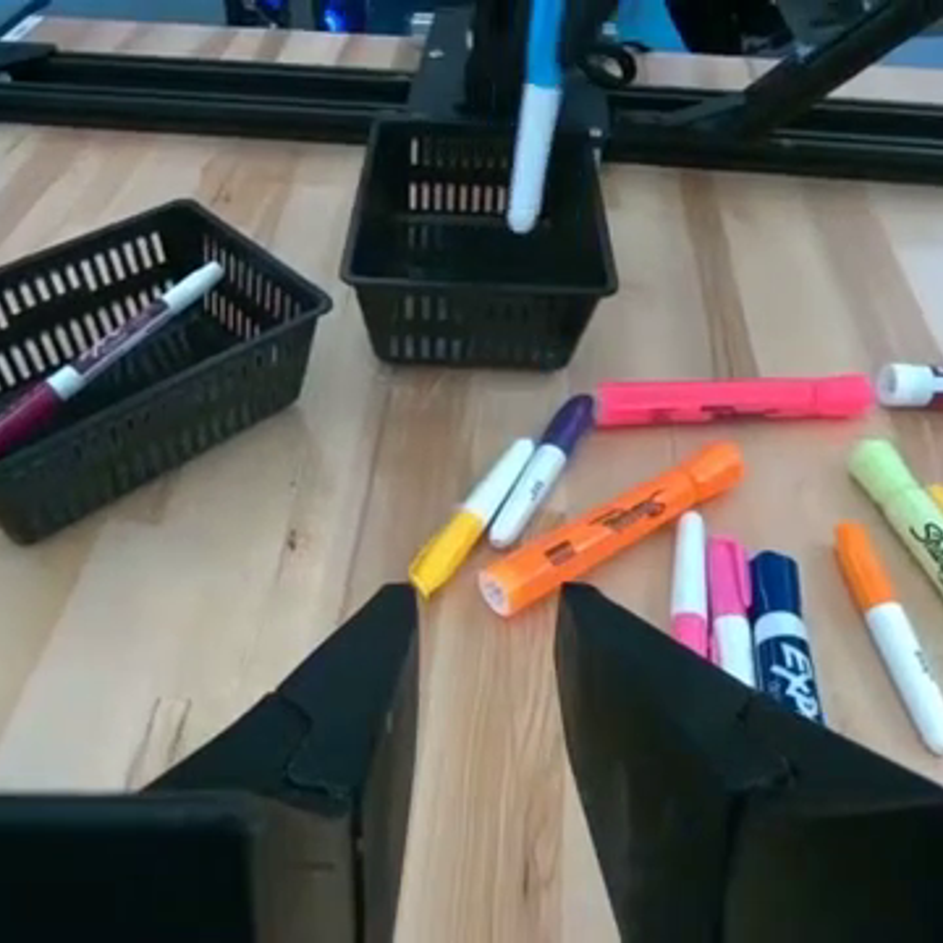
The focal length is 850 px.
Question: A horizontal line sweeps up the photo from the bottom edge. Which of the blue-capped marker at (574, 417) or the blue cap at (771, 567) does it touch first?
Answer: the blue cap

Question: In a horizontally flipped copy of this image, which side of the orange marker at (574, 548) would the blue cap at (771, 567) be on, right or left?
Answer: left

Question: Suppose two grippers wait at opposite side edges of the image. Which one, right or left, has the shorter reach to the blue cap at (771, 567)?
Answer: right

